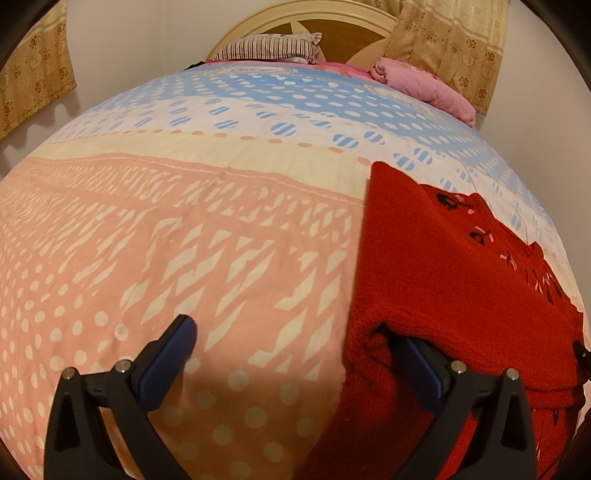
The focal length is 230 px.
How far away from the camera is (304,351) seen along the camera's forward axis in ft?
0.316

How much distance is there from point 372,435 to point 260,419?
5.0 cm

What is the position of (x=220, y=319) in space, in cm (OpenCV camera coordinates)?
(-3.6, 3.8, 10.2)

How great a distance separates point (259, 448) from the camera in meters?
0.065

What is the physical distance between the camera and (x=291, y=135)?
0.244 meters

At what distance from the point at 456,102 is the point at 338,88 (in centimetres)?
74.9

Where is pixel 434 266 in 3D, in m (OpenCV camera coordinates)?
(0.081, 0.014, 0.116)

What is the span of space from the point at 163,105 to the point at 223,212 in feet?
1.117

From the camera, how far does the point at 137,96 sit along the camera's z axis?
1.399ft

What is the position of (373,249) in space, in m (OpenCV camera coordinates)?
(0.045, 0.005, 0.129)

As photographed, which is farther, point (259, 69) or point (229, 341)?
point (259, 69)

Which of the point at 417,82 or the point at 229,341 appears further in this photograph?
the point at 417,82

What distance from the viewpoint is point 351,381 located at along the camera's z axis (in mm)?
88

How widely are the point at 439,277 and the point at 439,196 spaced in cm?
13.9

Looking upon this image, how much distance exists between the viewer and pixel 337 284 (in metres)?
0.124

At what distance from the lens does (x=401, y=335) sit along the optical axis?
0.088 metres

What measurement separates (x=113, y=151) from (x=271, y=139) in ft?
0.657

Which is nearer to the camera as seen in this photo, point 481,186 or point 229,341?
point 229,341

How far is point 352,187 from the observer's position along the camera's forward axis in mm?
191

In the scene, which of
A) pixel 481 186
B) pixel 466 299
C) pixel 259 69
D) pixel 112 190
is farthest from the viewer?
pixel 259 69

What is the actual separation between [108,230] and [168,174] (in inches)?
2.90

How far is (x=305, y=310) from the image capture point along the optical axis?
0.111 m

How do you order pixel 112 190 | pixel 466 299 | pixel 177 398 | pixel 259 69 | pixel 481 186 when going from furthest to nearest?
pixel 259 69
pixel 481 186
pixel 112 190
pixel 466 299
pixel 177 398
